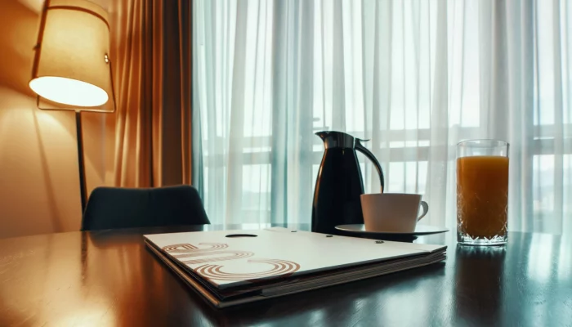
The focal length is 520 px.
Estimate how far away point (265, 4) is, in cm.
223.7
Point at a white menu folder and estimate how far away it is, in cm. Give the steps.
Pixel: (279, 262)
Edges: (163, 262), (443, 259)
Size in pixels = √((443 - 163)² + (262 - 259)²) = 280 px
Real size ≈ 31.4 cm
Distance = focal length · real size / size in pixels = 520 · 31.4 / 280 = 58.3 cm
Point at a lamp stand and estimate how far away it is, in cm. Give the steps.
Pixel: (81, 159)
Edges: (78, 110), (82, 214)
Size in pixels = √((82 - 78)² + (214 - 110)²) = 104 px
Real size ≈ 42.4 cm
Distance = focal length · real size / size in pixels = 520 · 42.4 / 104 = 212.0 cm
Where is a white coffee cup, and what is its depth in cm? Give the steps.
Pixel: (392, 212)
Edges: (362, 211), (428, 210)
Size in pixels = √((428 - 362)² + (211 - 210)²) = 66 px
Real size ≈ 10.6 cm
Distance = focal length · real size / size in pixels = 520 · 10.6 / 66 = 83.5 cm
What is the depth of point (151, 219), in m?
1.468
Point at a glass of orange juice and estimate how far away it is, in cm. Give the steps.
Pixel: (482, 192)
Edges: (481, 244), (483, 140)
Size in pixels = √((483 - 481)² + (244 - 140)²) = 104 px
Real size ≈ 15.7 cm
Distance = focal length · real size / size in pixels = 520 · 15.7 / 104 = 78.5 cm
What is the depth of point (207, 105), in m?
2.360
